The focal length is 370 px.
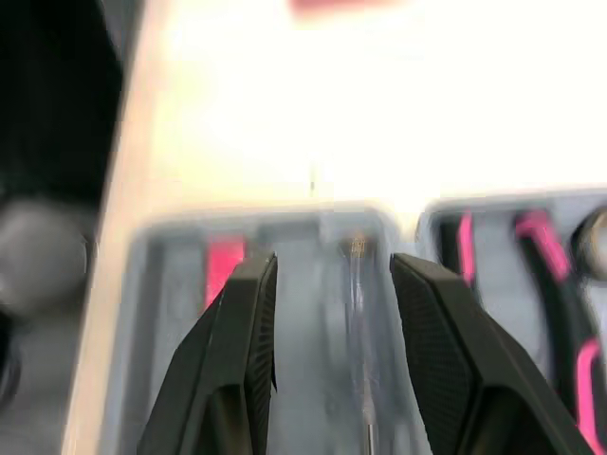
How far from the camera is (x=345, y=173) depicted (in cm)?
19.6

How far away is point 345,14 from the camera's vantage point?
0.814ft

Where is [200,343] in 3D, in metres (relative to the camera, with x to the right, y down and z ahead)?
(-0.019, 0.020, 0.066)

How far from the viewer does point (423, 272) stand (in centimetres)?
8.2

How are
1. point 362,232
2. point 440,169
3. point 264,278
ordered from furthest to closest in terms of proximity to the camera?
point 440,169
point 362,232
point 264,278

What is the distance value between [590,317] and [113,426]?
0.19m

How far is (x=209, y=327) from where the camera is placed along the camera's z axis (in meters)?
0.07

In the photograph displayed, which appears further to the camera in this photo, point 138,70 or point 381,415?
point 138,70

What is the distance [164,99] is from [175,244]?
0.10 m

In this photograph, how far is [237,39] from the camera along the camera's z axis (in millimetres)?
244

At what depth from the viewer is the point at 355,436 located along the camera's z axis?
13.5cm

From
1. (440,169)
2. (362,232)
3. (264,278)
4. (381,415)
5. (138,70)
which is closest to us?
(264,278)

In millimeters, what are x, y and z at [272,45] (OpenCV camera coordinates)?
(-21, -119, 240)

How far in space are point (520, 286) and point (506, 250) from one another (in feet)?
0.05

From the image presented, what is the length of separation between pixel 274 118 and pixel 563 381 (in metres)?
0.18

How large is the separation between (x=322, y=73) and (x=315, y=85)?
1.1 centimetres

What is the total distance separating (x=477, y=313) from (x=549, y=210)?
126 mm

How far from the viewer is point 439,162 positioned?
196 mm

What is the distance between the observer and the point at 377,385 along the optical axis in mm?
141

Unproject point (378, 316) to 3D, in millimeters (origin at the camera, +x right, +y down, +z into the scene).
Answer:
(29, 34, 149)

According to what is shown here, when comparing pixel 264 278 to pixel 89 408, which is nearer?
pixel 264 278

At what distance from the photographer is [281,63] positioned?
233 millimetres
